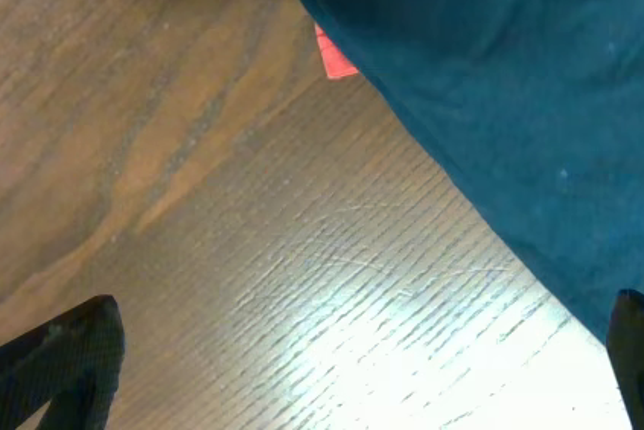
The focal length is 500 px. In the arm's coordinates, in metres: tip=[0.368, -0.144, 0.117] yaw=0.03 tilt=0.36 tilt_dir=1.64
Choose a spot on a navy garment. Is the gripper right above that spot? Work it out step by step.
Navy garment: pixel (594, 26)
Where the gripper would land: (366, 212)
Error right in the picture ≈ 0.093 m
Error up in the picture ≈ 0.080 m
Picture right, in the arm's axes = (cos(yaw), sin(yaw)) = (cos(0.03), sin(0.03)) = (1.000, 0.030)
Picture up, in the arm's axes = (-sin(yaw), cos(yaw)) = (-0.030, 1.000)
Move = error right · picture right + error up · picture up = 0.093 · (1.000, 0.030) + 0.080 · (-0.030, 1.000) = (0.091, 0.083) m
New position = tip + move = (0.368, -0.144) + (0.091, 0.083) = (0.459, -0.061) m
Length of the move = √(0.091² + 0.083²) = 0.123 m
Lined up (within 0.02 m)? 0.123 ≥ 0.02, so no
